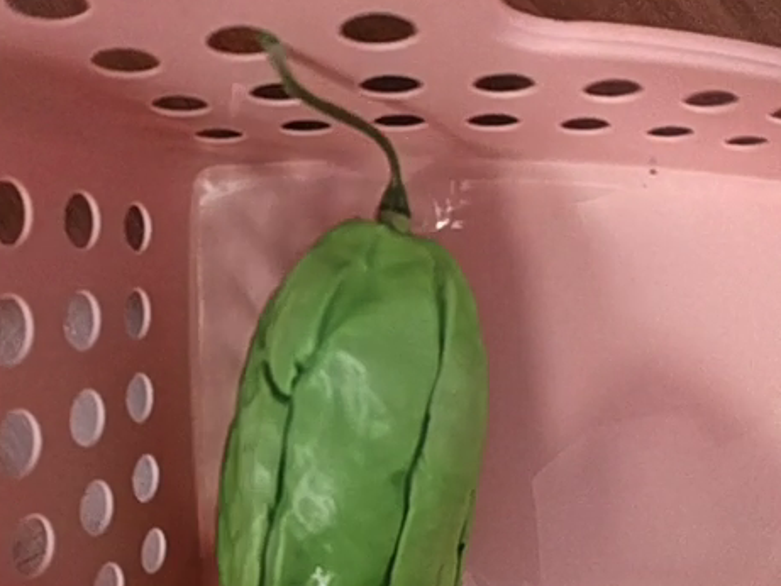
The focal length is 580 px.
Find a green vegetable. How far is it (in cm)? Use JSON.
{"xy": [354, 442], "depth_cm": 6.9}
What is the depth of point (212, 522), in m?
0.114
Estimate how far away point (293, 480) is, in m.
0.070
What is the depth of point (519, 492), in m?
0.111
